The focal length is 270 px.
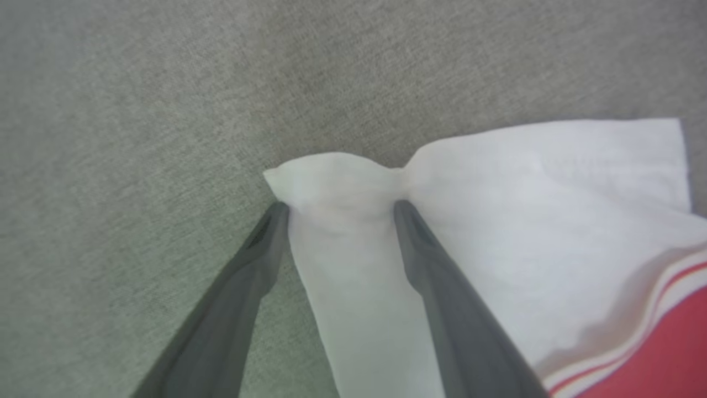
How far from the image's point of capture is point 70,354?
8.9 centimetres

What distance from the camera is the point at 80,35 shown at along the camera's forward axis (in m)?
0.08

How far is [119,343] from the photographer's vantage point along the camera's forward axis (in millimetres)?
93

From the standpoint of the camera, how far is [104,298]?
91 mm

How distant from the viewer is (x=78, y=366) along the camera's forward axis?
9.0 centimetres

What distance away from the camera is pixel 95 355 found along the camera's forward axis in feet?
0.30

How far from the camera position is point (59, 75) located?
81 millimetres

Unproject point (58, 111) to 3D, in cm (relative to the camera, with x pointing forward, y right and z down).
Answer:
(8.3, -9.7, -2.6)

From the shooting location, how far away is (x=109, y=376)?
0.09 metres

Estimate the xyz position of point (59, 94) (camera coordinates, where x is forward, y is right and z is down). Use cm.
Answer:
(8.3, -9.6, -3.1)

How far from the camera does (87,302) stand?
0.09 metres
